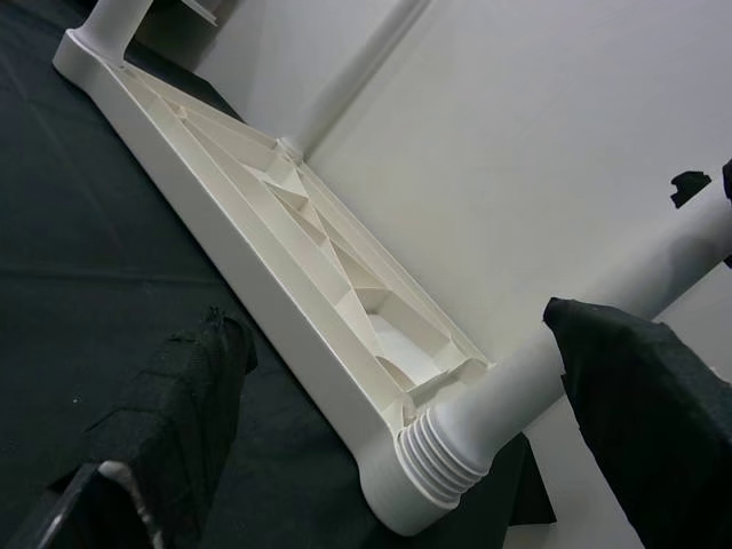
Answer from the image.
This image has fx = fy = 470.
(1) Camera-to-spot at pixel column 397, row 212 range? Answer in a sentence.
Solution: Looking through the camera, the spot at pixel column 397, row 212 is about 69.0 cm away.
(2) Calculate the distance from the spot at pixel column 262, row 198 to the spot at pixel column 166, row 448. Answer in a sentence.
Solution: The straight-line distance between the spot at pixel column 262, row 198 and the spot at pixel column 166, row 448 is 42.7 cm.
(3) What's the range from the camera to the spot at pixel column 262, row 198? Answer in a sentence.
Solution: The depth at the spot at pixel column 262, row 198 is 46.9 cm.
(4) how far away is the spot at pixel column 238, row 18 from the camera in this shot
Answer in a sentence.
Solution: The spot at pixel column 238, row 18 lies at roughly 80.4 cm from the camera.
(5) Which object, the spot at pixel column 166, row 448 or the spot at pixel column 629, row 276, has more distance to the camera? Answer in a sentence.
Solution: Of the spot at pixel column 166, row 448 and the spot at pixel column 629, row 276, the more remote from the camera is the spot at pixel column 629, row 276.
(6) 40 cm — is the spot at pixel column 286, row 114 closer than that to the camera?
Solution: No
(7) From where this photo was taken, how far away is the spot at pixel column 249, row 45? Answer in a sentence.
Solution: Relative to the camera, the spot at pixel column 249, row 45 sits at a depth of 79.3 cm.
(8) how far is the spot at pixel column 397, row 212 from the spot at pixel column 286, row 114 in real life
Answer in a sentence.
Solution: The direct distance between the spot at pixel column 286, row 114 and the spot at pixel column 397, row 212 works out to 25.4 cm.
